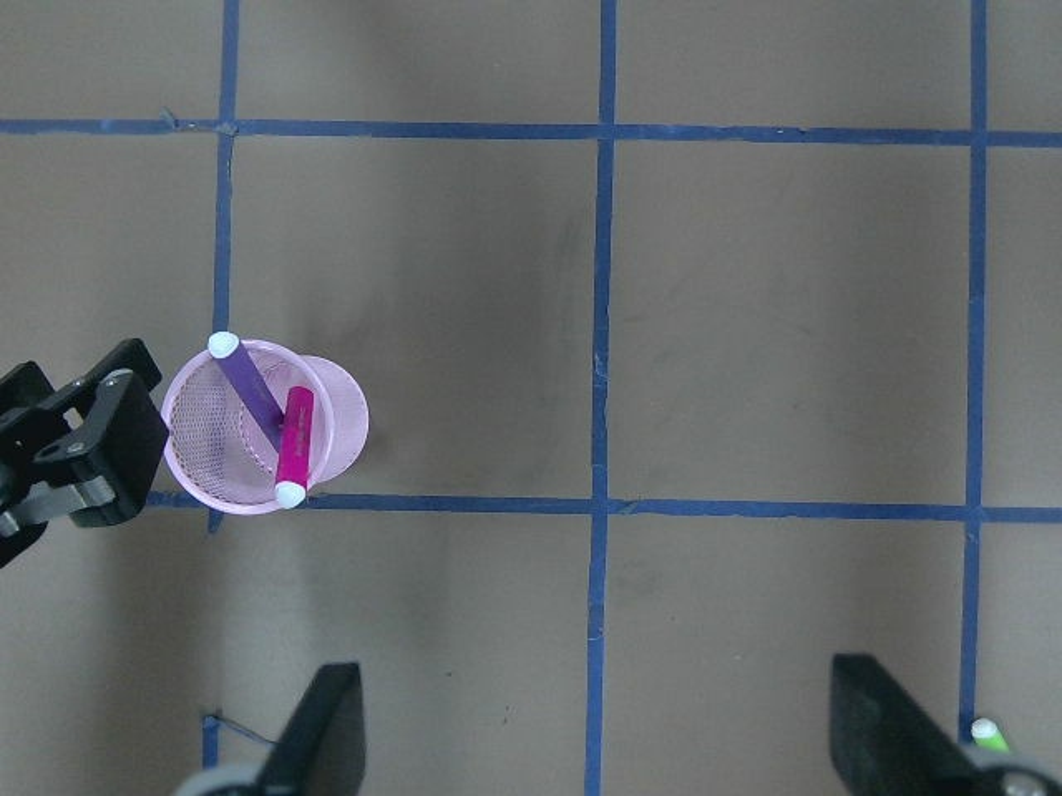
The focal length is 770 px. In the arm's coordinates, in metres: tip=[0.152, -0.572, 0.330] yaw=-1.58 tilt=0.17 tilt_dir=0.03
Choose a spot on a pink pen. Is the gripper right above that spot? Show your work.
Pink pen: at (292, 468)
Where the gripper would land: (560, 518)
Gap right in the image ≈ -0.133 m
Gap up in the image ≈ 0.040 m
Image right, in the arm's axes = (cos(yaw), sin(yaw)) = (cos(-1.58), sin(-1.58)) = (-0.009, -1.000)
Image up, in the arm's axes = (-sin(yaw), cos(yaw)) = (1.000, -0.009)
Move = gap right · image right + gap up · image up = -0.133 · (-0.009, -1.000) + 0.040 · (1.000, -0.009) = (0.041, 0.133) m
New position = tip + move = (0.152, -0.572) + (0.041, 0.133) = (0.193, -0.439) m
Length of the move = √(0.041² + 0.133²) = 0.139 m
Lined up (within 0.02 m)? 0.139 ≥ 0.02, so no
